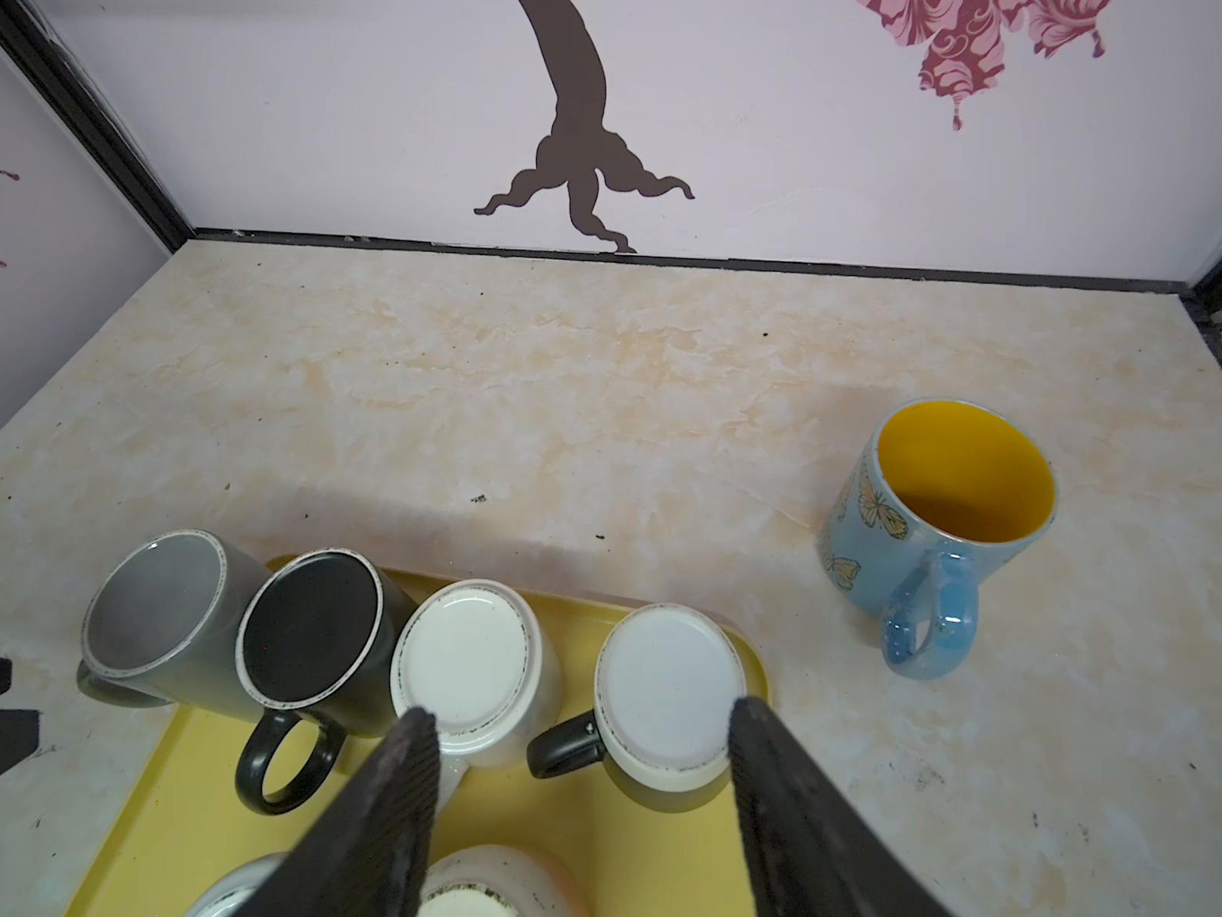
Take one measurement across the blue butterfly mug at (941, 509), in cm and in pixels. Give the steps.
Real span ≈ 13.1 cm
Endpoints: (874, 615), (1001, 417)
Span in pixels = √((1001 − 874)² + (615 − 417)²) = 235 px
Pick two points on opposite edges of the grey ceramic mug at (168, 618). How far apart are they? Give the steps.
Real span ≈ 7.9 cm
Endpoints: (88, 609), (238, 627)
Span in pixels = √((238 − 88)² + (627 − 609)²) = 151 px
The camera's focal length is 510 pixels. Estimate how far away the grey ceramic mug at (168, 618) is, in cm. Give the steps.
Depth = focal length × real span ÷ span in pixels = 510 × 7.9 ÷ 151 = 26.7 cm
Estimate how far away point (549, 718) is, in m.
0.29
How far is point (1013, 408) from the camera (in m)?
0.41
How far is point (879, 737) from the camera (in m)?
0.30
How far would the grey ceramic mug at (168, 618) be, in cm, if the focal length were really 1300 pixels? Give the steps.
Depth = focal length × real span ÷ span in pixels = 1300 × 7.9 ÷ 151 = 68.0 cm
